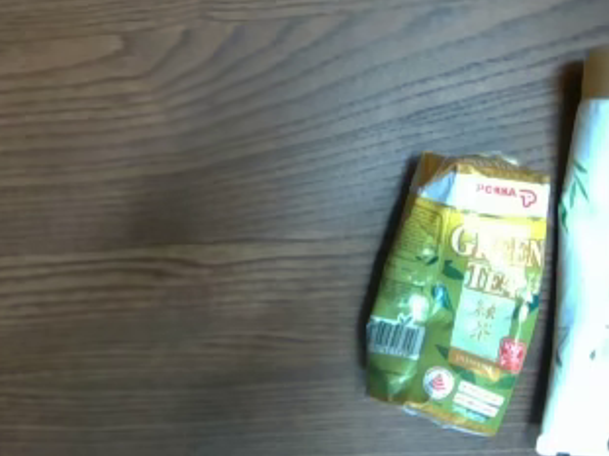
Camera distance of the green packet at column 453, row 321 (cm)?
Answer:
31.1cm
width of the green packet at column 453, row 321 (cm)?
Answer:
7.3cm
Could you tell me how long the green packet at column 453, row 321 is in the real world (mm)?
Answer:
130mm
